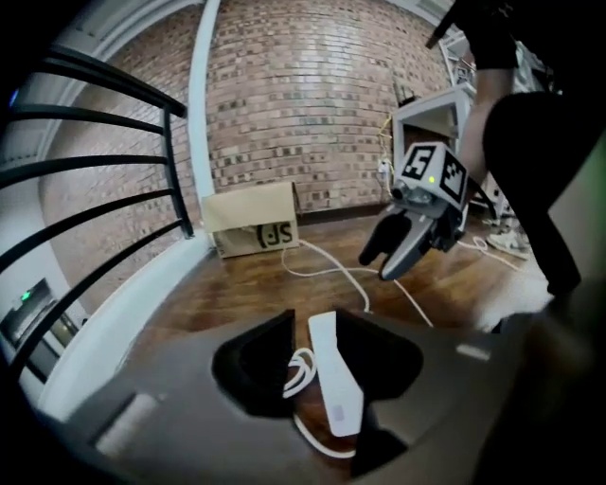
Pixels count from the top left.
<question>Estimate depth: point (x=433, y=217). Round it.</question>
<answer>14 cm</answer>
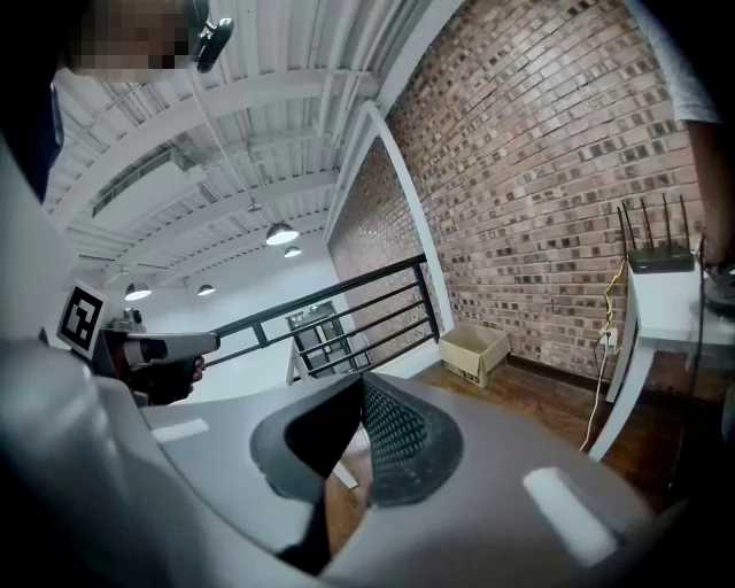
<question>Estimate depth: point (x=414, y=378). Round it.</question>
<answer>137 cm</answer>
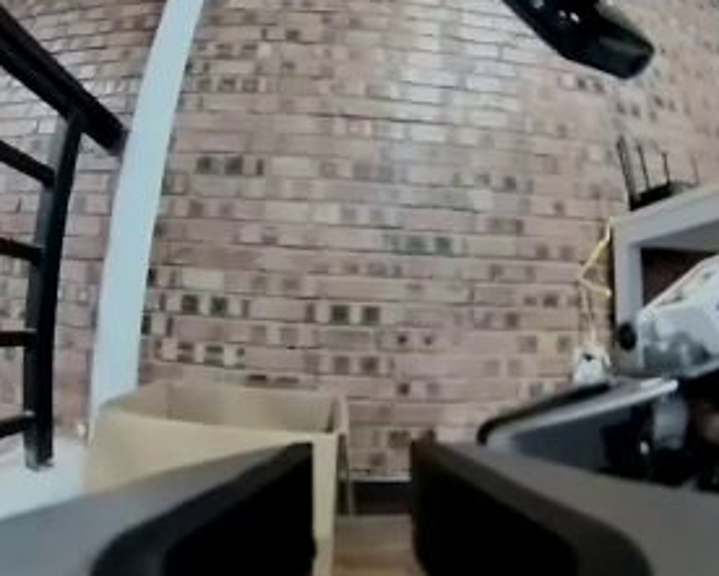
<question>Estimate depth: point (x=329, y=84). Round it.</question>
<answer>96 cm</answer>
